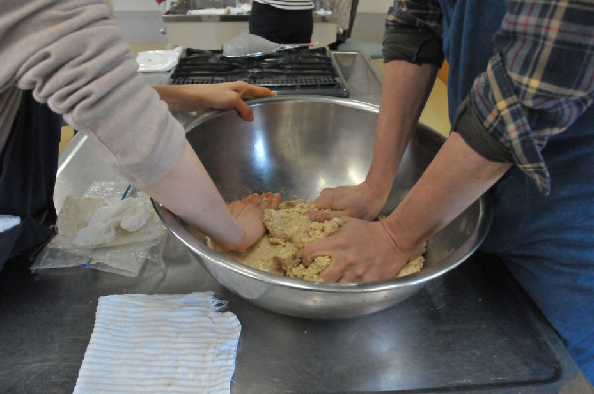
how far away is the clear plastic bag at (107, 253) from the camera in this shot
Approximately 72.2cm.

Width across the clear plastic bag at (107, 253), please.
Approximately 18.0cm.

